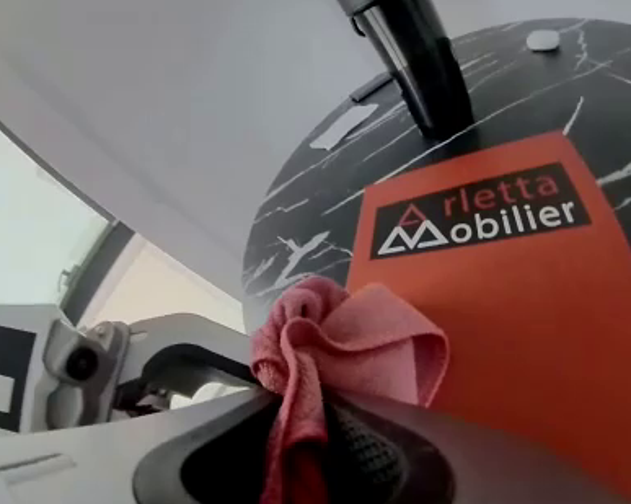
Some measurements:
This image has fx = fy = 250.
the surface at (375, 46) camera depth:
216 mm
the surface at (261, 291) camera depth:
296 mm
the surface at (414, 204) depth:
178 mm
